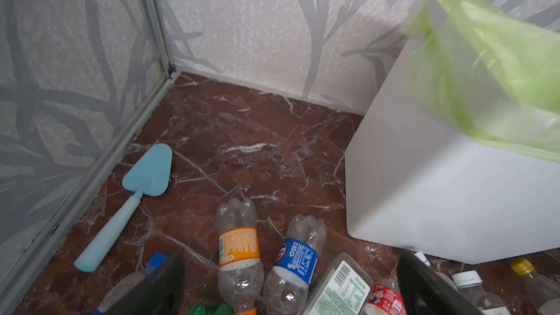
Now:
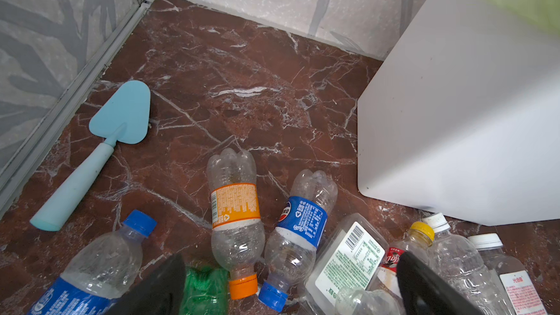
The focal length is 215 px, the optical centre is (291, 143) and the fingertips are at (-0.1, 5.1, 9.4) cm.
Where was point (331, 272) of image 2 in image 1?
[321, 308]
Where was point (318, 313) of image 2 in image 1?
out of view
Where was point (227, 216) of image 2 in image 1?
[232, 256]
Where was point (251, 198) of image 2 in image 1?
[252, 240]
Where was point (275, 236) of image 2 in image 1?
[272, 274]
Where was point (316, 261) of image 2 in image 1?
[309, 298]
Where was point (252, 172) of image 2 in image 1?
[253, 218]
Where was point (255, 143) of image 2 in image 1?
[256, 192]
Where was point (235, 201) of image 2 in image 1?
[239, 243]
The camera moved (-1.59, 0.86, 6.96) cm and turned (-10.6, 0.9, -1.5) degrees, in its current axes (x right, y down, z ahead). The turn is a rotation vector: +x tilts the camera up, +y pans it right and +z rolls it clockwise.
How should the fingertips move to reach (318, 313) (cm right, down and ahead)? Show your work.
In image 1: out of view, so can't triangulate
Estimated depth ~ 24.0 cm
Right of the camera ~ 3.1 cm
Down from the camera ~ 17.8 cm
From the fingertips = (right, down, depth) - fingertips = (3.1, 17.8, 24.0) - (-0.1, 5.1, 9.4) = (3.2, 12.7, 14.6) cm
Between the fingers? no
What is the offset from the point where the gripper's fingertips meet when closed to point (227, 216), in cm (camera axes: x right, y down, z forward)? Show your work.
In image 1: (232, 256)
Lens distortion: small
Corrected for the turn = (232, 256) rotated by (10.6, -0.9, 1.5) degrees = (231, 208)
Shift in y = 208 - 216 = -8 px, too small to triangulate
Estimated depth ~ 24.3 cm
Right of the camera ~ -7.2 cm
Down from the camera ~ 7.7 cm
From the fingertips = (right, down, depth) - fingertips = (-7.2, 7.7, 24.3) - (-0.1, 5.1, 9.4) = (-7.1, 2.6, 14.9) cm
Between the fingers? no
